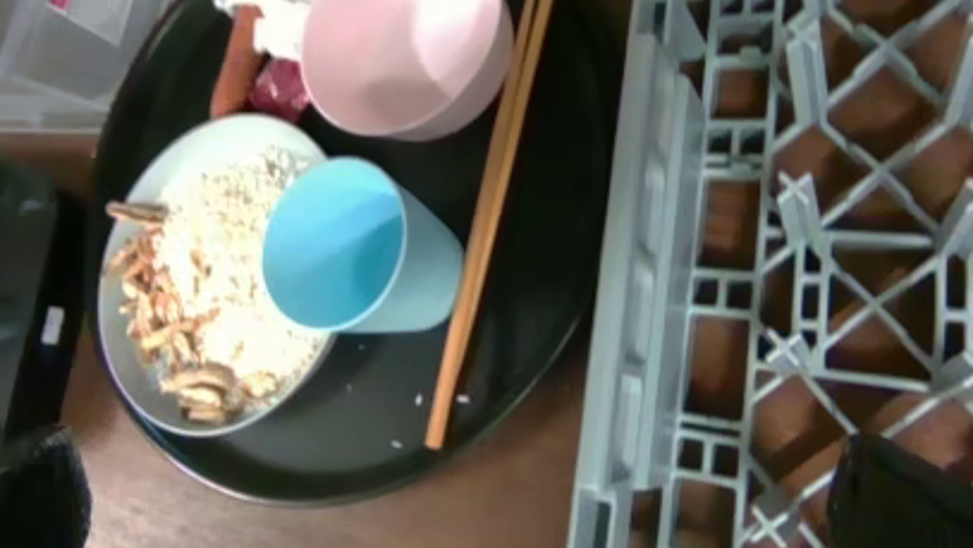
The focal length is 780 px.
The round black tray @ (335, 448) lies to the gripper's left.
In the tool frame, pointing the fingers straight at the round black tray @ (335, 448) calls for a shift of 6.0 centimetres left and 22.4 centimetres down.
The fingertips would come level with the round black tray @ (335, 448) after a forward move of 24.0 centimetres.
